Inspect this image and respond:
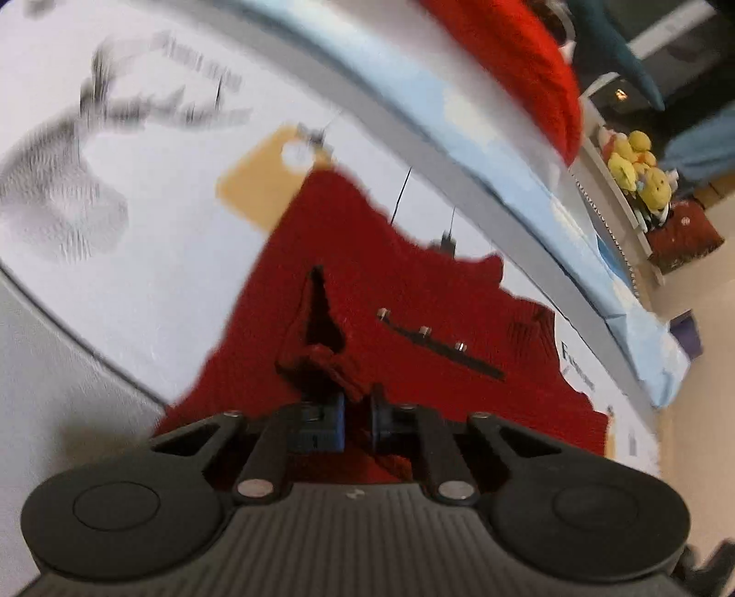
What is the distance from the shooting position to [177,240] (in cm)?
18.7

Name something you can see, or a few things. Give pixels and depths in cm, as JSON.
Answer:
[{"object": "printed sheet", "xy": [152, 257], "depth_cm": 17.4}, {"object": "dark red knit sweater", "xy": [381, 280], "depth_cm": 22.2}, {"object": "bright red garment", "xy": [519, 60], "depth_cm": 41.8}]

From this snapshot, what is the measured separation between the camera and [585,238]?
0.636 m

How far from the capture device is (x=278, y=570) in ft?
0.129

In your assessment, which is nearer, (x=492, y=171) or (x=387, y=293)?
(x=387, y=293)

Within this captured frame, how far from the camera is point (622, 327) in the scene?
59.1cm

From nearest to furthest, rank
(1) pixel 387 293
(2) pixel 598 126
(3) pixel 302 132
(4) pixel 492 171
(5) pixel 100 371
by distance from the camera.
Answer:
(5) pixel 100 371
(1) pixel 387 293
(3) pixel 302 132
(4) pixel 492 171
(2) pixel 598 126

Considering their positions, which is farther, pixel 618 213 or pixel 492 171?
pixel 618 213

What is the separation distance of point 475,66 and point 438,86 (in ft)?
0.279

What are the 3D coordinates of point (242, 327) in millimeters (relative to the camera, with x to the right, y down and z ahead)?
(-62, 11, 174)

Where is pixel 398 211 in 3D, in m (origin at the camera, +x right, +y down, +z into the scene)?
(0.038, -0.093, 0.322)

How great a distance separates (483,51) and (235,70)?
42.0cm

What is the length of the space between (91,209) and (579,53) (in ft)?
3.076

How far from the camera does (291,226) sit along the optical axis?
20.6 centimetres

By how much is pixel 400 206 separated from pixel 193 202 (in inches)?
7.80

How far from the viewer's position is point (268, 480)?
62 millimetres

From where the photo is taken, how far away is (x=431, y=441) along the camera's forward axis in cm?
8.1

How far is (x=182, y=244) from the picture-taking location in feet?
0.618
